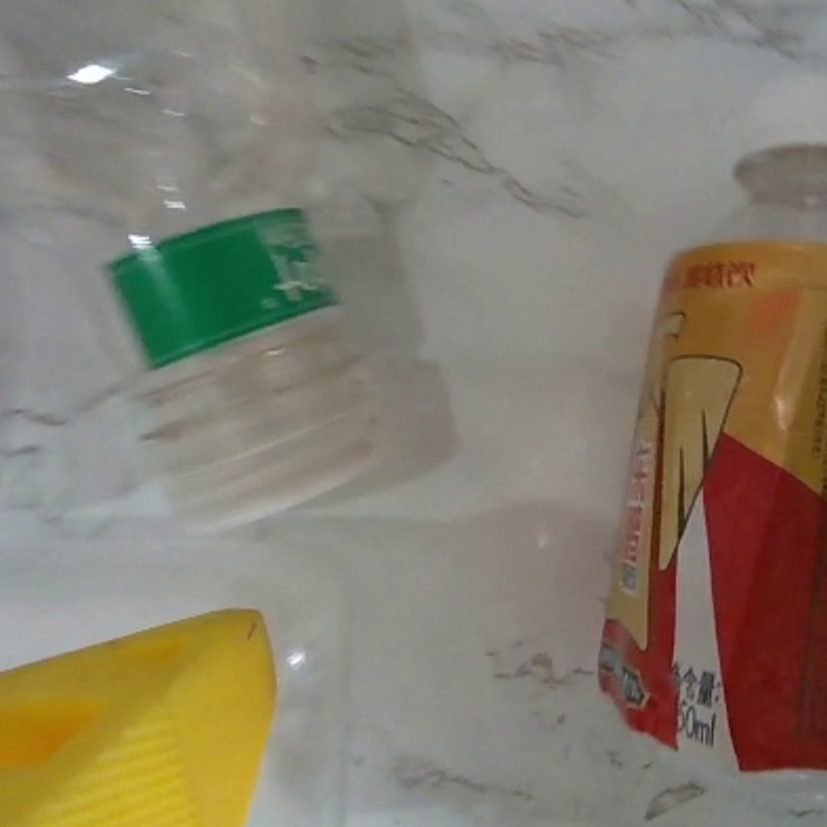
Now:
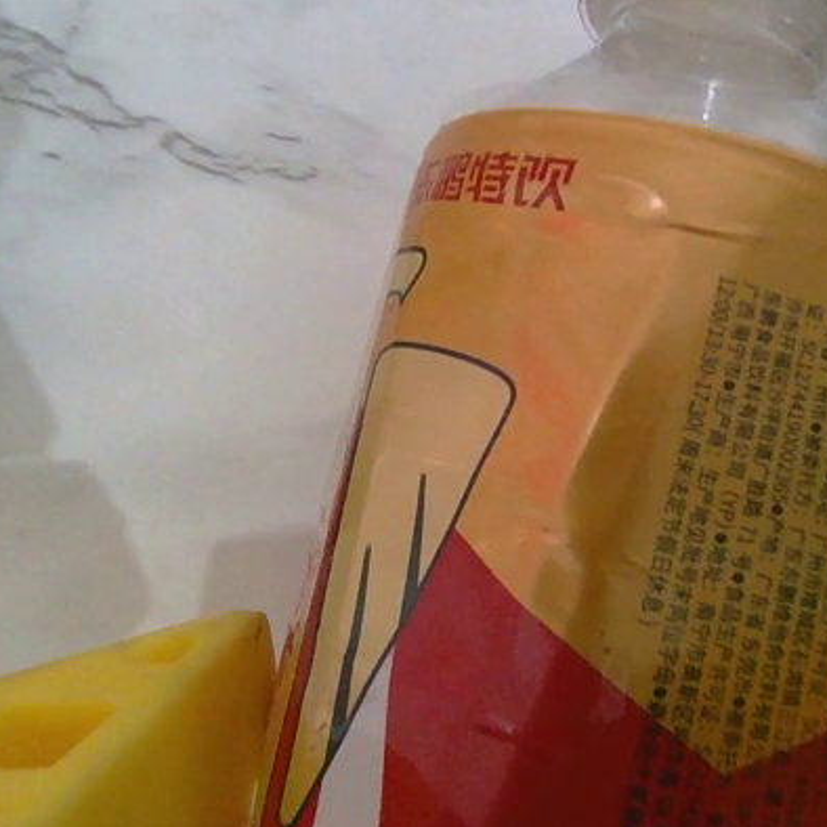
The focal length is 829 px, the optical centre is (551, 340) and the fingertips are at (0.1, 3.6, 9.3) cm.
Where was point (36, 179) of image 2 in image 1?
[437, 193]
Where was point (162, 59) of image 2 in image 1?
[510, 138]
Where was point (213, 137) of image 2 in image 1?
[531, 185]
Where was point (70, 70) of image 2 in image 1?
[462, 137]
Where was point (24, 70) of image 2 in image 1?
[439, 133]
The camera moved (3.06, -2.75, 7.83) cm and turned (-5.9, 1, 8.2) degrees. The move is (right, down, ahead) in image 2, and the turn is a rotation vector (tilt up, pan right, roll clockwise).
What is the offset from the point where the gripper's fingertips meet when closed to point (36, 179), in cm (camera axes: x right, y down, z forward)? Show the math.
Match in image 1: (437, 193)
Lens distortion: small
Corrected for the turn = (437, 193) rotated by (5.9, -1, -8.2) degrees = (393, 122)
Shift in x = 393 - 36 = 357 px
Pixels from centre = 393 - 551 = -158 px
Depth = (focal length * move right - pixels from centre * move ahead) / shift = (829 * 3.06 - (-158) * 7.83) / 357 = (2536.74 - (-1237.14)) / 357 = 3773.88 / 357 = 10.6 cm
Right of the camera = (x - centre x) * depth / focal length = (36 - 551) * 10.6 / 829 = -6.6 cm
Down from the camera = (y - centre y) * depth / focal length = (179 - 340) * 10.6 / 829 = -2.1 cm
Offset = (right, down, depth) - fingertips = (-6.6, -2.1, 10.6) - (0.1, 3.6, 9.3) = (-6.7, -5.7, 1.3) cm
Between the fingers? no
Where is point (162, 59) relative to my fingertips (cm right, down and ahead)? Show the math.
Match in image 1: (510, 138)
Lens distortion: small
Corrected for the turn = (510, 138) rotated by (5.9, -1, -8.2) degrees = (458, 54)
Shift in x = 458 - 162 = 296 px
Pixels from centre = 458 - 551 = -93 px
Depth = (focal length * move right - pixels from centre * move ahead) / shift = (829 * 3.06 - (-93) * 7.83) / 296 = (2536.74 - (-728.19)) / 296 = 3264.93 / 296 = 11.0 cm
Right of the camera = (x - centre x) * depth / focal length = (162 - 551) * 11.0 / 829 = -5.2 cm
Down from the camera = (y - centre y) * depth / focal length = (59 - 340) * 11.0 / 829 = -3.7 cm
Offset = (right, down, depth) - fingertips = (-5.2, -3.7, 11.0) - (0.1, 3.6, 9.3) = (-5.3, -7.3, 1.7) cm
Between the fingers? no
